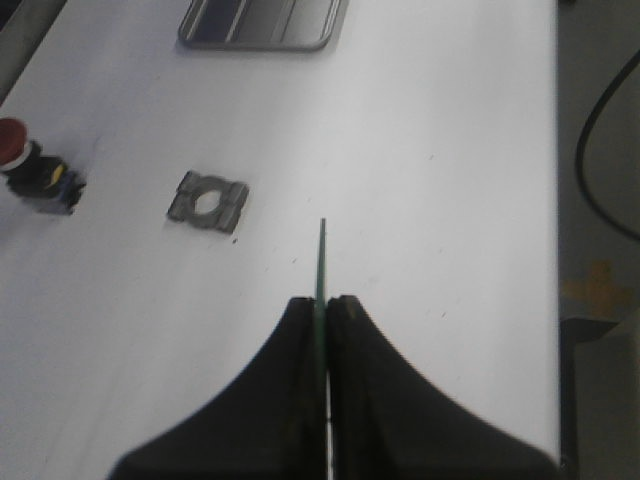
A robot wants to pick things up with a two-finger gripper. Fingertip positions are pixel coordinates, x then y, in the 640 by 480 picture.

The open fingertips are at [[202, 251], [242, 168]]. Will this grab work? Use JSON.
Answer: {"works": true}

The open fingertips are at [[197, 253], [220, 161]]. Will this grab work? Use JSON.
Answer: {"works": true}

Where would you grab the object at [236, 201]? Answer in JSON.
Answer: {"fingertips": [[168, 196], [255, 215]]}

